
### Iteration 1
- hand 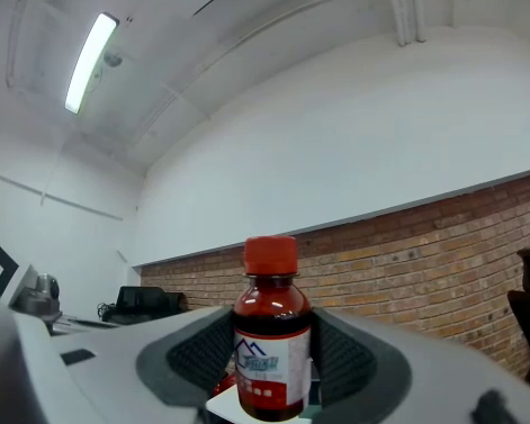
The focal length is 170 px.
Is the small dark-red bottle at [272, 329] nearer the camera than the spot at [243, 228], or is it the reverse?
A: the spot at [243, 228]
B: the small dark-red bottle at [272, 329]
B

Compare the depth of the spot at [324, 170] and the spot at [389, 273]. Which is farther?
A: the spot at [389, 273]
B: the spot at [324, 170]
B


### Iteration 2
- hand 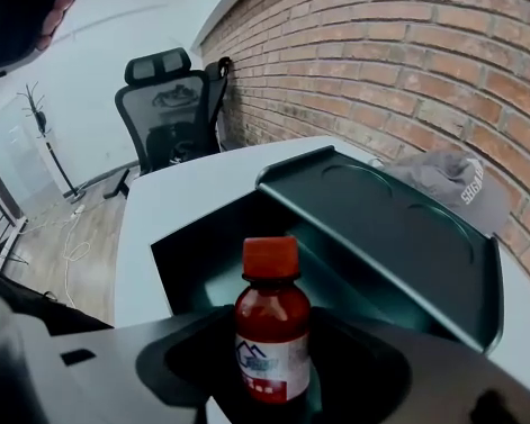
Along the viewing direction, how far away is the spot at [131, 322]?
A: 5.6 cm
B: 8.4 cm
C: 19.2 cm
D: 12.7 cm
D

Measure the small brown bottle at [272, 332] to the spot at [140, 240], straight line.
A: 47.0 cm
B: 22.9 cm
B

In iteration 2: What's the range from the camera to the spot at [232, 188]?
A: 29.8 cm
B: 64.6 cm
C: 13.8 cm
A

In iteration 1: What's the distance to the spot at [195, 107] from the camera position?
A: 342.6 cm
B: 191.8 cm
B

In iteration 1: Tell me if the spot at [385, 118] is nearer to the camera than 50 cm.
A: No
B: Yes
A

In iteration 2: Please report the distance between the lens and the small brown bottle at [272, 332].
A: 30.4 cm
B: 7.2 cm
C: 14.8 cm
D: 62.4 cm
B

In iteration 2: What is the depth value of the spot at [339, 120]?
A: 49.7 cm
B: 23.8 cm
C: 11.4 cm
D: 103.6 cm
A

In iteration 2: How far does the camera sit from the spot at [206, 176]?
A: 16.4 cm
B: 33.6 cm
B

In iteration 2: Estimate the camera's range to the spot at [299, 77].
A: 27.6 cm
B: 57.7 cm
B

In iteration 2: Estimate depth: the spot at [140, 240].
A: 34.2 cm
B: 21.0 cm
B

